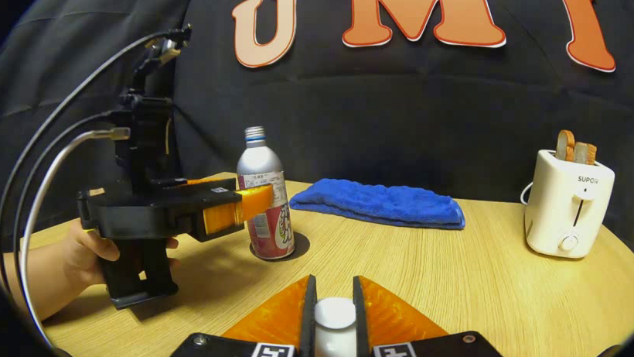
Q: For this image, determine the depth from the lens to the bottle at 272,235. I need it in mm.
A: 318 mm
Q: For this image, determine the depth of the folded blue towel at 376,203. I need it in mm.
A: 470 mm
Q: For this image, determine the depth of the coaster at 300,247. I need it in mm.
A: 375 mm
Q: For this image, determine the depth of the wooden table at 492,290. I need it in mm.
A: 217 mm
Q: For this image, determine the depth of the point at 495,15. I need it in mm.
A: 287 mm
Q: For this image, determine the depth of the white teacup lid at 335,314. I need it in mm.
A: 112 mm
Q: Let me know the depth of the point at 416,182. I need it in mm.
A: 553 mm
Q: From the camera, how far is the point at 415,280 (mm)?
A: 269 mm
